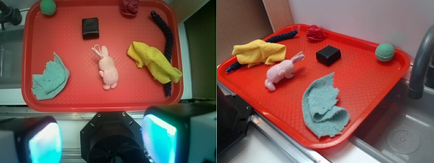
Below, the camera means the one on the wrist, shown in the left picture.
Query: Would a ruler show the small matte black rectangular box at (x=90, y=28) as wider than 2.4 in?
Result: Nope.
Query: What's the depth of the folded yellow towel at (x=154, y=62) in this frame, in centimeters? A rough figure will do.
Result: Estimated at 25 cm.
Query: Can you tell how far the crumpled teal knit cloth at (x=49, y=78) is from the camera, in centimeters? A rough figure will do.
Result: Somewhere near 27 cm.
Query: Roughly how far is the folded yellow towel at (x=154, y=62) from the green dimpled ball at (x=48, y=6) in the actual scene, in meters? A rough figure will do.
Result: ~0.30 m
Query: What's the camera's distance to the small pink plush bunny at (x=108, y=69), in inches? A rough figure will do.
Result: 10 in, roughly.
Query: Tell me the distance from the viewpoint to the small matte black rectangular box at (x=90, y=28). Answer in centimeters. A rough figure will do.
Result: Estimated at 27 cm.
